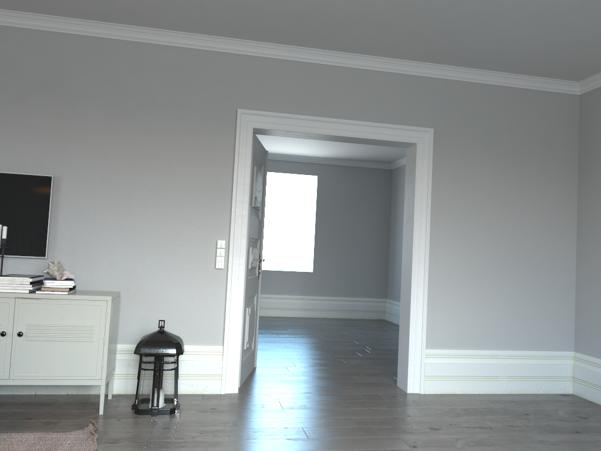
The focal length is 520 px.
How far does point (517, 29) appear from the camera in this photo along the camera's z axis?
3648 millimetres

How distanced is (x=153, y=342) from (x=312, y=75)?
7.87 ft

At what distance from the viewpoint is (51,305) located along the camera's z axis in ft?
10.9

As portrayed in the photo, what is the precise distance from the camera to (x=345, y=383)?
4.48 m

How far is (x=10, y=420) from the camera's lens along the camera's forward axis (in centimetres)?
316

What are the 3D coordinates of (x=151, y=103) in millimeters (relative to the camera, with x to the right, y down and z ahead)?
(-1142, -909, 3996)

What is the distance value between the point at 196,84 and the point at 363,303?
588cm

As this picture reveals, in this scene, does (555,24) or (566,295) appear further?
(566,295)

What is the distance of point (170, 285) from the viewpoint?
3959 mm

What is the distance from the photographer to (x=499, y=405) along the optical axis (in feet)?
13.2

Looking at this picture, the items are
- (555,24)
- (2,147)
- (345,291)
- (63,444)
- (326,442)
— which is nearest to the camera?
(63,444)

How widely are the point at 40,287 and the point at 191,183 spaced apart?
1281 mm

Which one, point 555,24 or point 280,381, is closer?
point 555,24

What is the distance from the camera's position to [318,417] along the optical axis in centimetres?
352

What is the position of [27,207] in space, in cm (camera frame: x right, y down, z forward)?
(-197, -10, 376)

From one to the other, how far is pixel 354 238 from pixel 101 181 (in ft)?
18.9

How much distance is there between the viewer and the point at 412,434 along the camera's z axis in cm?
326

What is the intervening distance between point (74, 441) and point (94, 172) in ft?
6.26

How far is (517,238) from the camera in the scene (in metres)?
4.53

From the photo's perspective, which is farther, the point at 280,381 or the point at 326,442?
the point at 280,381

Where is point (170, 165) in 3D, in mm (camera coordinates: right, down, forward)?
(-999, -432, 4000)

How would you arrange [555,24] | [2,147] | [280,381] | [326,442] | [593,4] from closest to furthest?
[326,442], [593,4], [555,24], [2,147], [280,381]

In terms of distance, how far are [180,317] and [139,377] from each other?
1.96 ft
